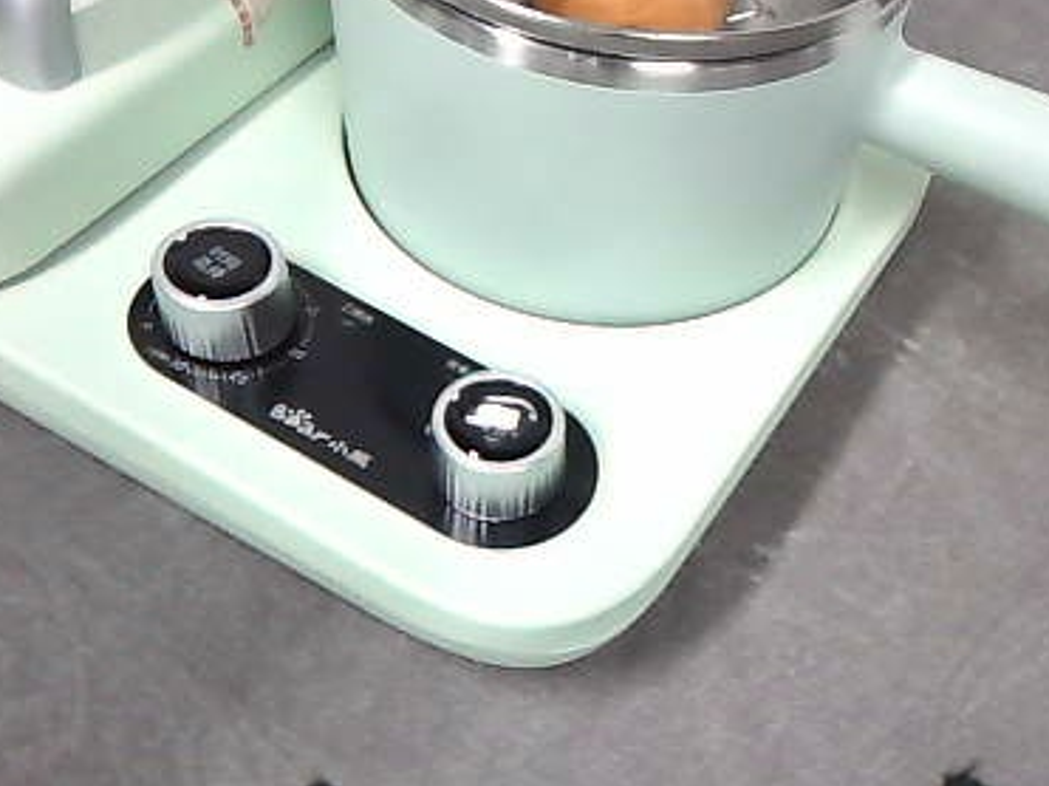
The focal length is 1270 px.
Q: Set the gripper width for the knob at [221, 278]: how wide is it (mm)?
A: 34 millimeters
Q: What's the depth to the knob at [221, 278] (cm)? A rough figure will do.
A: 32 centimeters
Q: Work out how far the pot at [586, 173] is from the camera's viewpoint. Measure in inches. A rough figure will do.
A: 12 inches
